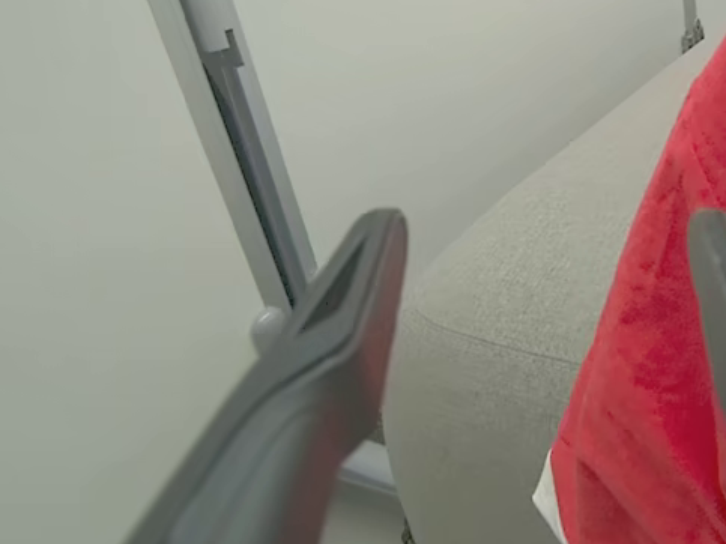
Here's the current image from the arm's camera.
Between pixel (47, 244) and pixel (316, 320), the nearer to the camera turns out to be pixel (316, 320).
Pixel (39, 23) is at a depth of 0.59 metres.
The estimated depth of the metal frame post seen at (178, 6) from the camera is 0.66 metres.
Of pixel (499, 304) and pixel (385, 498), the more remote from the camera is pixel (385, 498).
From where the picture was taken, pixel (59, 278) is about 0.64 metres away.
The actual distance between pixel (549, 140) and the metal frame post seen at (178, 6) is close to 0.60 metres.
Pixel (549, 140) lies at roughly 1.08 metres from the camera.
